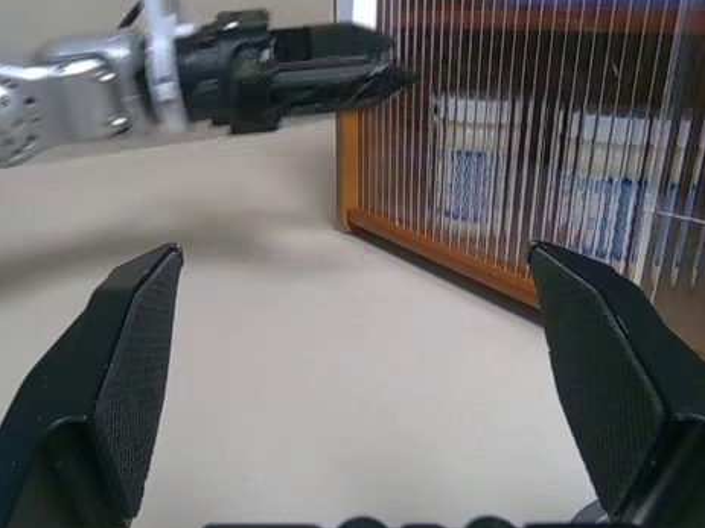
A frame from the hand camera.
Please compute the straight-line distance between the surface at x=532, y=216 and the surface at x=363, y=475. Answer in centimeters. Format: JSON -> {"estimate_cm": 15.7}
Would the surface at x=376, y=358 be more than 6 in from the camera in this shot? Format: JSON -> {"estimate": true}
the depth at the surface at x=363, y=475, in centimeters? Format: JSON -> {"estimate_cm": 22.3}
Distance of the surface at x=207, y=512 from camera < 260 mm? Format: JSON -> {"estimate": true}
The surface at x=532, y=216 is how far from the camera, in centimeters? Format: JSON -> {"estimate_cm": 30.7}
